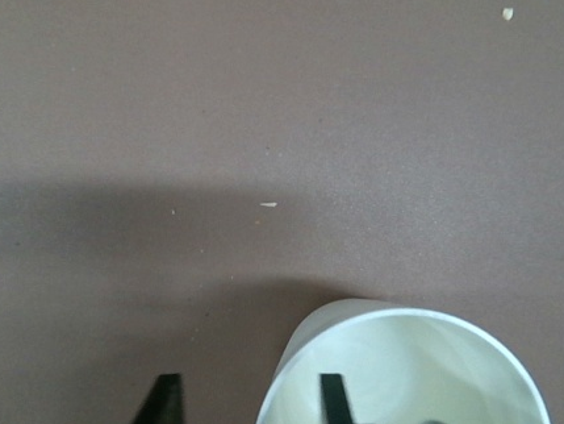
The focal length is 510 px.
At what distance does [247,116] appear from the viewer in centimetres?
20.7

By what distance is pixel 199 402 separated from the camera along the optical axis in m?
0.20

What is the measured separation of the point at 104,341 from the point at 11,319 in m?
0.04

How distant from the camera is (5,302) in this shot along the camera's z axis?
0.20m

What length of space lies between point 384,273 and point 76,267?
12.5 centimetres

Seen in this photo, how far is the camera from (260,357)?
20.6 centimetres

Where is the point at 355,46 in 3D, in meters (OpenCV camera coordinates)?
(0.030, -0.068, 0.209)

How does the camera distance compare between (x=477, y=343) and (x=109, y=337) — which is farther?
(x=109, y=337)

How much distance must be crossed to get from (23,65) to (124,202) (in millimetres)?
70

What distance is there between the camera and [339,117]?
20.8 cm

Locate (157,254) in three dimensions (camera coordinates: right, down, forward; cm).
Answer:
(-5.1, 1.7, 20.5)

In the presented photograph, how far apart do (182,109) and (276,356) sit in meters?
0.11

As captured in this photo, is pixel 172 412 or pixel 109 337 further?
pixel 109 337

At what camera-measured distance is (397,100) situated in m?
0.21

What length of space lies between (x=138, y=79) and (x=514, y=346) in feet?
0.62

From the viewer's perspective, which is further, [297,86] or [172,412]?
[297,86]

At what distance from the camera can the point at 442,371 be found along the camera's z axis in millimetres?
178

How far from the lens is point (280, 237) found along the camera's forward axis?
206mm

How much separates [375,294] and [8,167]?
6.20 inches

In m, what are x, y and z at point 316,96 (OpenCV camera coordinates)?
(0.014, -0.047, 0.208)

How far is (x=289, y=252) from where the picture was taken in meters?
0.21
